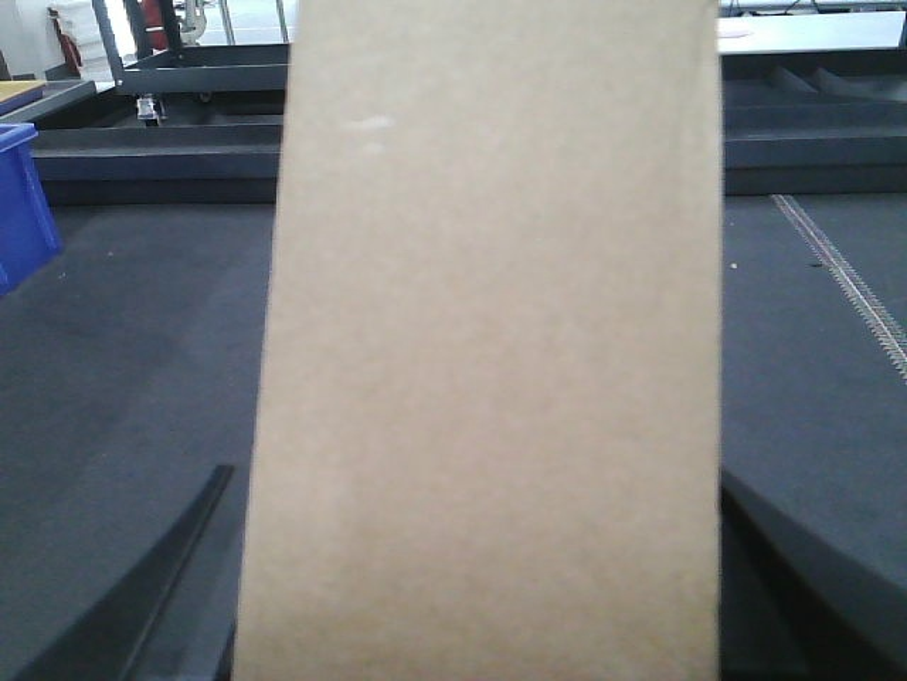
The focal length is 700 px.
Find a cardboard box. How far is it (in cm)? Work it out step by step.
Position in the image: (489, 356)
Opposite edges: (265, 338), (718, 342)
Apparent size = sqrt((718 - 265)^2 + (342 - 338)^2) = 453 px
Actual size: about 5.2 cm
Depth = focal length * actual size / apparent size = 700 * 5.2 / 453 = 8.0 cm
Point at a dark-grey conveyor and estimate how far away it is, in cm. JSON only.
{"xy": [129, 327], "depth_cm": 77.8}
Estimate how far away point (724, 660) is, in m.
0.081
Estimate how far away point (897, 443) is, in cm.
54.3
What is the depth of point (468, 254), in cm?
8.0
